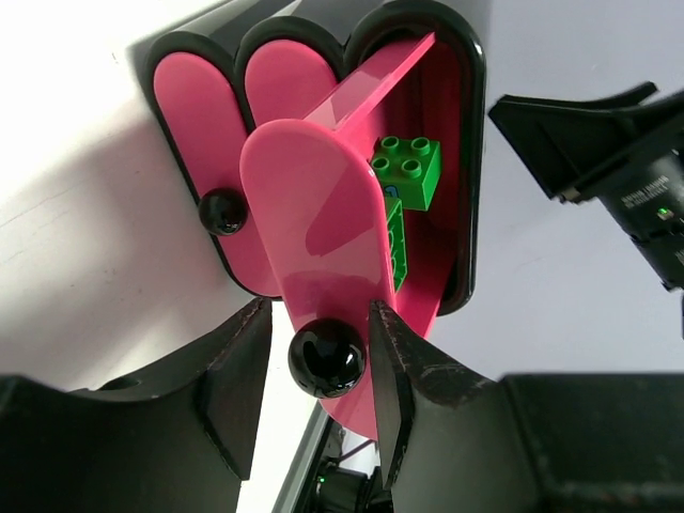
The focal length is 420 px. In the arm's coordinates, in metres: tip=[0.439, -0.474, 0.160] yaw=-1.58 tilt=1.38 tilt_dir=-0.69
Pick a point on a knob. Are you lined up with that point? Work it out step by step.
Knob: pixel (326, 360)
Where the gripper would land, going straight down: (45, 295)
Offset right in the image: about 0.002 m
Offset up in the image: about -0.020 m
Image right, in the arm's axes = (cos(yaw), sin(yaw)) = (cos(-1.58), sin(-1.58)) = (-0.009, -1.000)
Image up, in the arm's axes = (-sin(yaw), cos(yaw)) = (1.000, -0.009)
Move = offset right * image right + offset up * image up = 0.002 * (-0.009, -1.000) + (-0.020) * (1.000, -0.009) = (-0.020, -0.002) m
Goal = tip + move = (0.439, -0.474) + (-0.020, -0.002) = (0.419, -0.476) m
Distance to move = sqrt((-0.020)^2 + (-0.002)^2) = 0.02010 m
Lined up (within 0.02 m)? 0.02010 >= 0.02, so no
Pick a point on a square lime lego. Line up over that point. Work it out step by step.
Square lime lego: pixel (407, 165)
Where the gripper would land, going straight down: (45, 295)
Offset right in the image: about 0.058 m
Offset up in the image: about 0.061 m
Image right, in the arm's axes = (cos(yaw), sin(yaw)) = (cos(-1.58), sin(-1.58)) = (-0.009, -1.000)
Image up, in the arm's axes = (-sin(yaw), cos(yaw)) = (1.000, -0.009)
Move = offset right * image right + offset up * image up = 0.058 * (-0.009, -1.000) + 0.061 * (1.000, -0.009) = (0.060, -0.059) m
Goal = tip + move = (0.439, -0.474) + (0.060, -0.059) = (0.499, -0.533) m
Distance to move = sqrt(0.060^2 + (-0.059)^2) = 0.084 m
Lined up to begin with (within 0.02 m)? 0.084 >= 0.02, so no
